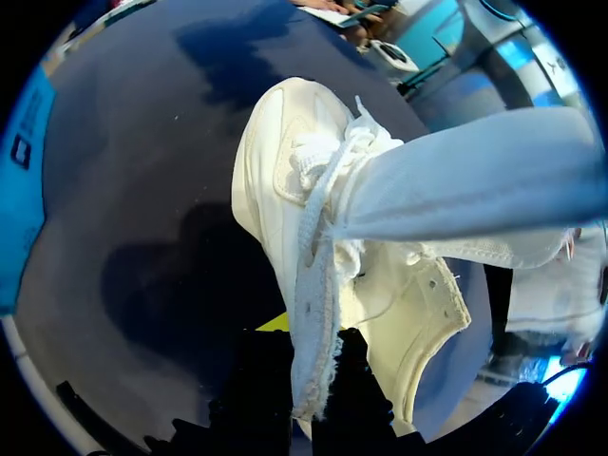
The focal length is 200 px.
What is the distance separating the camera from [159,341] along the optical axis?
0.142 meters

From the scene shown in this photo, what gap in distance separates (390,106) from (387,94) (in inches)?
1.37

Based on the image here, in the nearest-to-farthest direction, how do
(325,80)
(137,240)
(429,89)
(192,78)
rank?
(137,240), (192,78), (325,80), (429,89)

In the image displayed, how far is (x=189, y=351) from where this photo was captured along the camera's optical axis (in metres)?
0.152

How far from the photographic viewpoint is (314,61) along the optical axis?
24.8 centimetres

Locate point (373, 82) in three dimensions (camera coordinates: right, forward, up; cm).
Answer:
(13.7, 28.7, 28.8)

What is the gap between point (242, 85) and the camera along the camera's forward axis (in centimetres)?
20.2

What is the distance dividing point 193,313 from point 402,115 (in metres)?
0.439

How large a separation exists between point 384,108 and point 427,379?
51.6 cm

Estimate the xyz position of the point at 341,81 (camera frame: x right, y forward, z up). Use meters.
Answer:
(0.065, 0.258, 0.250)

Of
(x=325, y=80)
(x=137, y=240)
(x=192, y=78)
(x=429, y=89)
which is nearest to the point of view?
(x=137, y=240)

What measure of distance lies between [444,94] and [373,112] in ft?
1.505

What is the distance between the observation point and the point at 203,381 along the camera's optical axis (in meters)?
0.150

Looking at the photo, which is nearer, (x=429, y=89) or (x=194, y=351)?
(x=194, y=351)

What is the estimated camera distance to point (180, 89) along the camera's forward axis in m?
0.174

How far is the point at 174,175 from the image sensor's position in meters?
0.168

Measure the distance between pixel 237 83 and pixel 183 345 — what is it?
0.314 metres

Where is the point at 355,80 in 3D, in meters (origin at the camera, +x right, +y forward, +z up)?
(0.095, 0.270, 0.269)

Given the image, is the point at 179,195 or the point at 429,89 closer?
the point at 179,195

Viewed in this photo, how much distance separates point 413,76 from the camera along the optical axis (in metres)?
0.809

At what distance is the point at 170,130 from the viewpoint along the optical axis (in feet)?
0.553

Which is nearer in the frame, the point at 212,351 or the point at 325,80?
the point at 212,351

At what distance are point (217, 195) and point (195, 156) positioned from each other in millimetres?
51
